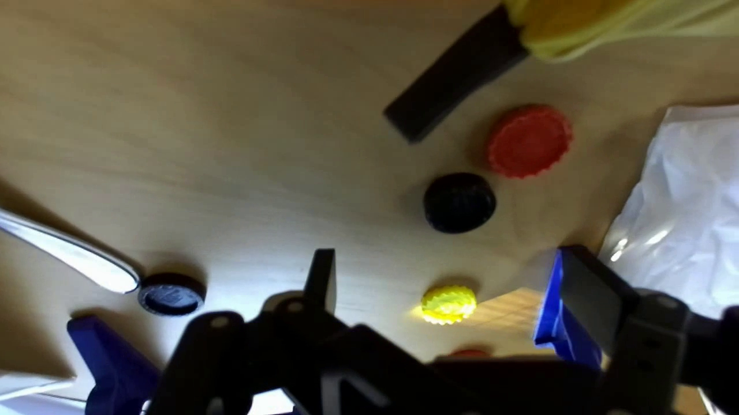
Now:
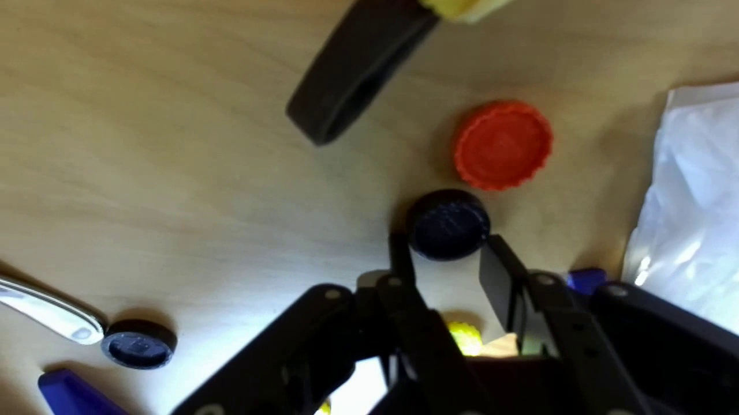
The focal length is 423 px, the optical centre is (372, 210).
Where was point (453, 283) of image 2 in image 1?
[459, 253]
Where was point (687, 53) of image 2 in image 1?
[688, 79]
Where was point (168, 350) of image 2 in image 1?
[200, 301]
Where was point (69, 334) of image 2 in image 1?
[104, 283]
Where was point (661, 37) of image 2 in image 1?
[671, 65]
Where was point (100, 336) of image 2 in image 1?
[136, 287]
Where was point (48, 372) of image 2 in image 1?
[76, 317]
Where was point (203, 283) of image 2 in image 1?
[242, 243]
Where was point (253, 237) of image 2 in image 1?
[297, 205]
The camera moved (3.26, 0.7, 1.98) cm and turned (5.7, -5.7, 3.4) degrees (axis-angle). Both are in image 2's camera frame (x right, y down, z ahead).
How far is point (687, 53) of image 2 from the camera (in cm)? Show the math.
Match in image 1: (688, 79)
Lens distortion: small
With the camera's turn undone = (688, 79) rotated by (-5.7, 5.7, -3.4) degrees = (740, 95)
Disparity in x = 740 - 687 = 53 px
Pixels from centre = 740 - 372 = 368 px
Depth = (focal length * move right - pixels from centre * move ahead) / disparity = (423 * 3.26 - 368 * 1.98) / 53 = (1378.98 - 728.64) / 53 = 650.34 / 53 = 12.3 cm
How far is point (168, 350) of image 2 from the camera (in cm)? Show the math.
Match in image 1: (200, 301)
Lens distortion: small
With the camera's turn undone = (200, 301) rotated by (-5.7, 5.7, -3.4) degrees = (250, 351)
Disparity in x = 250 - 168 = 82 px
Pixels from centre = 250 - 372 = -122 px
Depth = (focal length * move right - pixels from centre * move ahead) / disparity = (423 * 3.26 - (-122) * 1.98) / 82 = (1378.98 - (-241.56)) / 82 = 1620.54 / 82 = 19.8 cm
